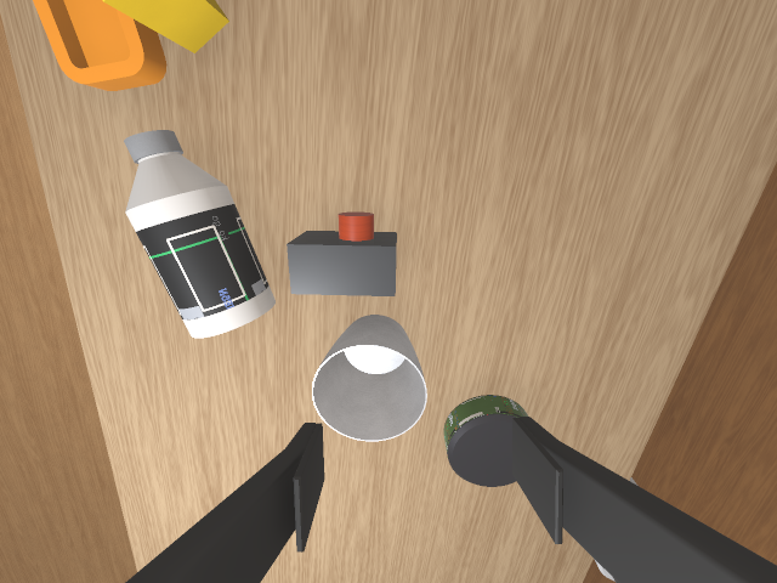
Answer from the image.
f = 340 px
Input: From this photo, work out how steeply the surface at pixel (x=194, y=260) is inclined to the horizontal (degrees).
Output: 19
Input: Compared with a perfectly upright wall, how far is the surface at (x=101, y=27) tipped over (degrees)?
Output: 90
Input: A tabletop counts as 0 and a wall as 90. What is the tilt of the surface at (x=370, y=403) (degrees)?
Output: 81
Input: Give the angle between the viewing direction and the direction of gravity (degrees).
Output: 20
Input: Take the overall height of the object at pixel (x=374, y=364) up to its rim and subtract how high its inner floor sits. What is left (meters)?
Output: 0.071
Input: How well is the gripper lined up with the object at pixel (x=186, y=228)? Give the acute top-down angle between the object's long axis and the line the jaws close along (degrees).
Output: 75
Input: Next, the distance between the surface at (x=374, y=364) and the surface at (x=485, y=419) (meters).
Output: 0.108
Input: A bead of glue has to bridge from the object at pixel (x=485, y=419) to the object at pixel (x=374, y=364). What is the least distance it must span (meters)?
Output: 0.064
